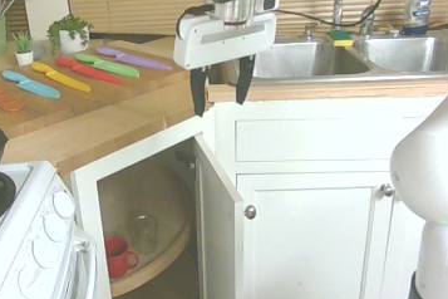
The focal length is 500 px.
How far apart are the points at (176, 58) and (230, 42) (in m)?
0.098
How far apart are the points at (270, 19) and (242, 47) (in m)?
0.068
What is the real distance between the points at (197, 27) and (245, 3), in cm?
8.3
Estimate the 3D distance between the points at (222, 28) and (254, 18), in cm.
6.0
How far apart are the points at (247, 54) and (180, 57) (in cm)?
14.4
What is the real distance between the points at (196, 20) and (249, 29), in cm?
11.4
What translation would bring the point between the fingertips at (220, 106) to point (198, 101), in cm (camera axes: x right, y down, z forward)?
-4.2, -0.8, -3.6
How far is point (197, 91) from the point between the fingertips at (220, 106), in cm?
6.9
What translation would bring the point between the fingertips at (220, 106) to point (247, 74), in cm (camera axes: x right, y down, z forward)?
4.8, -5.6, -1.0
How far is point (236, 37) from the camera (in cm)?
83.2
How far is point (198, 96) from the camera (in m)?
0.859
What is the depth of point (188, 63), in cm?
80.0
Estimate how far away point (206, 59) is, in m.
0.816
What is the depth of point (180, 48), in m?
0.794
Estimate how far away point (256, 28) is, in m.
0.852
